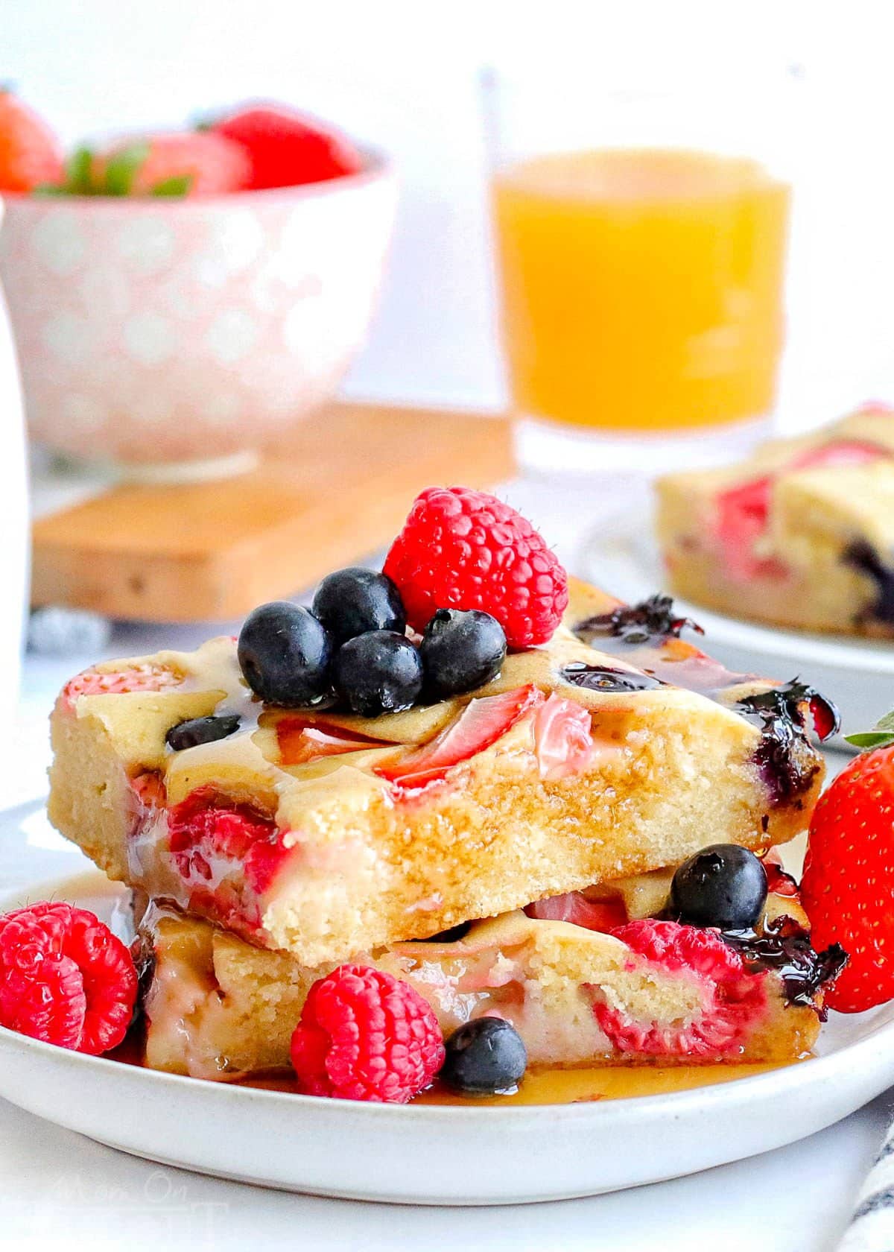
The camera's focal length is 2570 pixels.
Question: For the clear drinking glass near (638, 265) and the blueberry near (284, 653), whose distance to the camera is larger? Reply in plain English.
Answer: Comparing the clear drinking glass near (638, 265) with the blueberry near (284, 653), the object at greater depth is the clear drinking glass.

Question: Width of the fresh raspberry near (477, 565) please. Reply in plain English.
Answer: A gripper closing on the fresh raspberry near (477, 565) needs an opening of about 0.8 inches.

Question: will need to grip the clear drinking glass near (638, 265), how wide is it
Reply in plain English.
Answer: The width across the clear drinking glass near (638, 265) works out to 3.6 inches.

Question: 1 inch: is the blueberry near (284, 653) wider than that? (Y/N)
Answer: N

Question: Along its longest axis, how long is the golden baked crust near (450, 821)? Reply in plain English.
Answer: The length of the golden baked crust near (450, 821) is about 4.0 inches.

